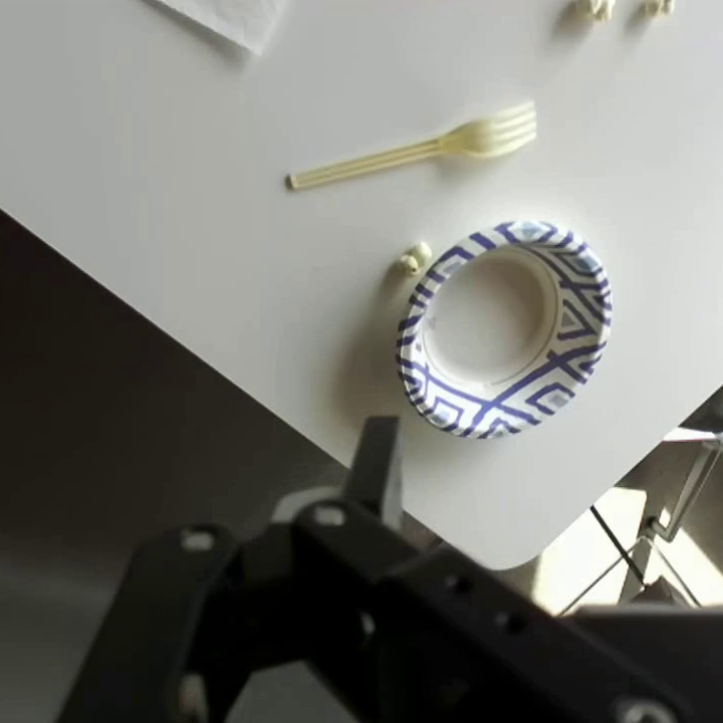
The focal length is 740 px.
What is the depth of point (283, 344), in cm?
44.7
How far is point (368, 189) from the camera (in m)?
0.425
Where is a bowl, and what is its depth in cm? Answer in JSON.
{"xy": [504, 324], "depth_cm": 50.5}
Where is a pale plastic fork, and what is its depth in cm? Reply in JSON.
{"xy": [490, 137], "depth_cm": 42.8}
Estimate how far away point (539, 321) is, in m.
0.514
